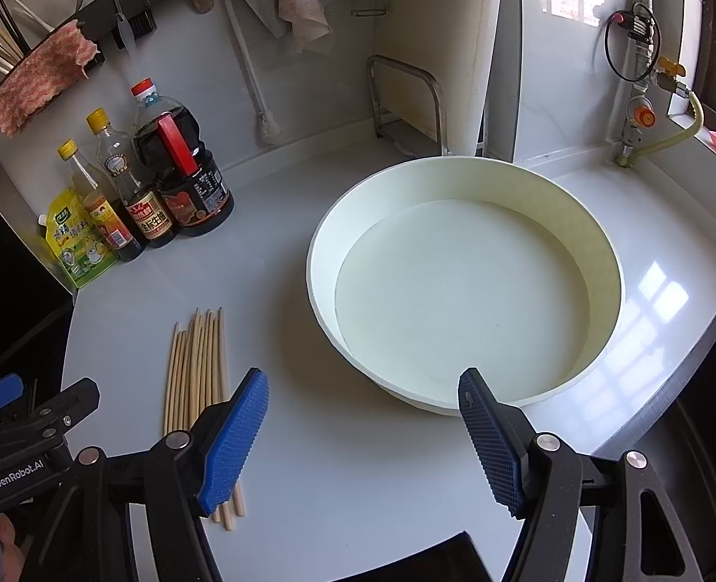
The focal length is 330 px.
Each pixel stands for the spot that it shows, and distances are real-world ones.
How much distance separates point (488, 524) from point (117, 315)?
1.784 ft

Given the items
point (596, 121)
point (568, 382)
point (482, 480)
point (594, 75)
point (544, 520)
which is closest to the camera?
point (544, 520)

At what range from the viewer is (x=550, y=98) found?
331 mm

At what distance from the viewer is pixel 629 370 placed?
0.793ft

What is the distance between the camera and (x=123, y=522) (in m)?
0.053

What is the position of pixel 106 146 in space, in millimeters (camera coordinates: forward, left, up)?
(338, 365, 211)

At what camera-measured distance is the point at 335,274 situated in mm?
338

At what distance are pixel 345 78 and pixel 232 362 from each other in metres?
0.473

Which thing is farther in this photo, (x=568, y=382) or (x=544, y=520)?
(x=568, y=382)

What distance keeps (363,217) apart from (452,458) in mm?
264

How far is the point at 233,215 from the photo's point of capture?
0.493m

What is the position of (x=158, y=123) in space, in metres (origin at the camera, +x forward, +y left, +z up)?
(0.334, 0.264, 0.222)

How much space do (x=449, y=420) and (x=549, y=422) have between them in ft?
0.305

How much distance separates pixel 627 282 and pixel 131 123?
729mm

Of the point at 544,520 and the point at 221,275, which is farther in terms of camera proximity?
the point at 221,275

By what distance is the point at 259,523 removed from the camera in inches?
8.90

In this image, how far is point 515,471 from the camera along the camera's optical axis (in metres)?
0.064

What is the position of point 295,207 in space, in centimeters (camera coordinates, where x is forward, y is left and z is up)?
(47.2, 9.2, 12.3)

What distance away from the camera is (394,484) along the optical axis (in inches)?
9.26

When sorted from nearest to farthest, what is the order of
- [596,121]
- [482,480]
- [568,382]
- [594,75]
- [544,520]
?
[544,520]
[568,382]
[482,480]
[594,75]
[596,121]

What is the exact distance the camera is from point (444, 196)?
1.268 ft

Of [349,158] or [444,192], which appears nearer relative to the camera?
[444,192]

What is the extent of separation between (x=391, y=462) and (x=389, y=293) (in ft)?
0.516
